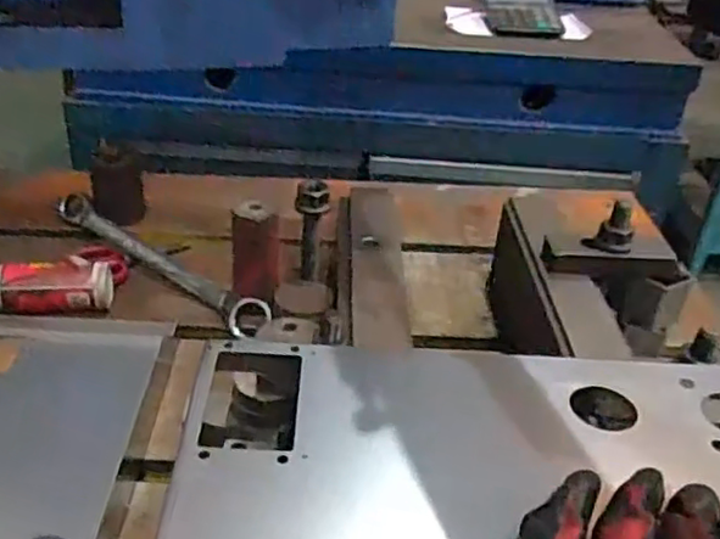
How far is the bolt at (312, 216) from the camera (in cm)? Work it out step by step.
Opposite edges: (312, 179), (312, 281)
True span ≈ 7.7 cm
Span in the image = 281 - 179 = 102 px
Focal length ≈ 750 px
Depth = focal length × true span / span in the image = 750 × 7.7 / 102 = 56.6 cm
